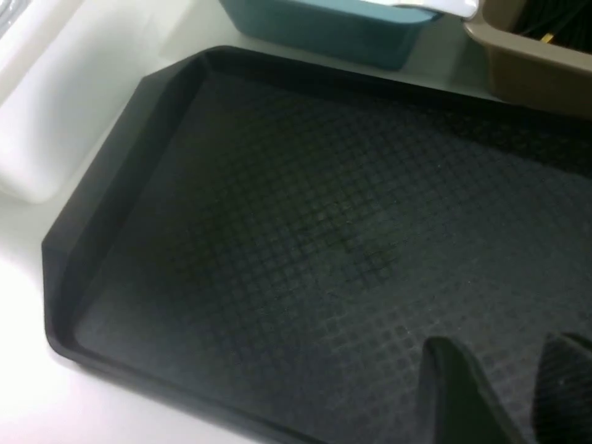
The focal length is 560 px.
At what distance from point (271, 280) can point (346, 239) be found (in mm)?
66

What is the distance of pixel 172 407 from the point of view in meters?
0.383

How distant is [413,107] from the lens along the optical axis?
0.480 metres

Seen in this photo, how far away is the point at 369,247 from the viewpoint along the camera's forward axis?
42.2 cm

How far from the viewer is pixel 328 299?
0.406 m

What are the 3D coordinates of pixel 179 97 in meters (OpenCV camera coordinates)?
(-0.104, -0.111, 0.499)

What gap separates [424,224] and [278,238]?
11.3 centimetres

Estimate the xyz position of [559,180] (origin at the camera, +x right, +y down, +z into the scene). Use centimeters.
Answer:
(20.2, -3.1, 43.2)

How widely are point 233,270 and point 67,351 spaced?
131 mm

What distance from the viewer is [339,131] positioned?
47.7 centimetres

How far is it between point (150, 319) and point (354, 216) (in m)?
0.173

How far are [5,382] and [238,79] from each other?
12.37 inches

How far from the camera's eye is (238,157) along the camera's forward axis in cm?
47.6

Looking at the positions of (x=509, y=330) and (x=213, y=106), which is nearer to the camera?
(x=509, y=330)

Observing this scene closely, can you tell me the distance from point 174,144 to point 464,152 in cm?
24.5

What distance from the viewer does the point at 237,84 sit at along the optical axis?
1.687ft

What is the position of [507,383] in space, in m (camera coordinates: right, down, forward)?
(0.138, 0.106, 0.365)

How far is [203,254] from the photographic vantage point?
435mm

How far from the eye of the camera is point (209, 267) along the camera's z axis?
42.9 cm
